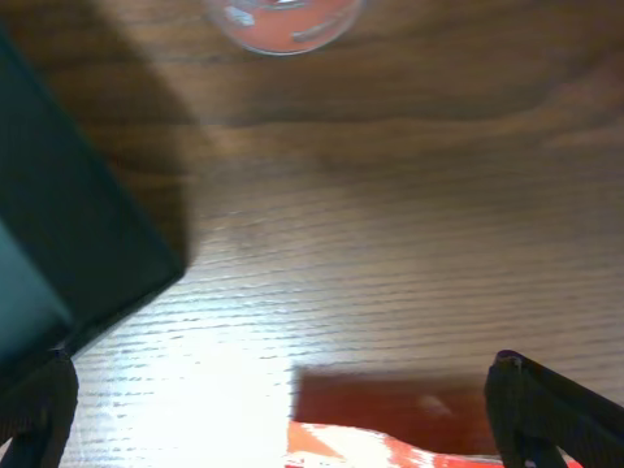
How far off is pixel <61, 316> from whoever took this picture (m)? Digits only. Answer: 0.096
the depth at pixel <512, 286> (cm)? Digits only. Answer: 17.8
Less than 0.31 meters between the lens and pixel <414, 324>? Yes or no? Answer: yes
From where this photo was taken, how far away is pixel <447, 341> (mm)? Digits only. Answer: 179
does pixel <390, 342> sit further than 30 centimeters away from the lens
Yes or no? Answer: no
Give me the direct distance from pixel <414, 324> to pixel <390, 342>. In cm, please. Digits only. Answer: 1.2
